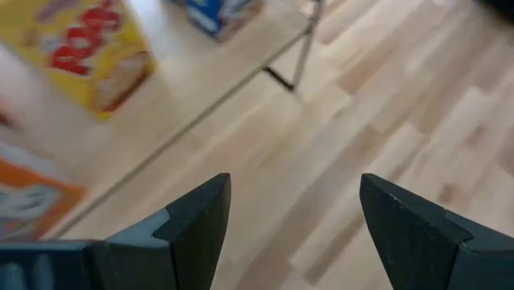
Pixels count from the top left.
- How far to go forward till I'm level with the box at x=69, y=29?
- 86 millimetres.
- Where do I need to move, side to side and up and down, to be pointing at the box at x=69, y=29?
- Left: 138 millimetres and up: 61 millimetres.
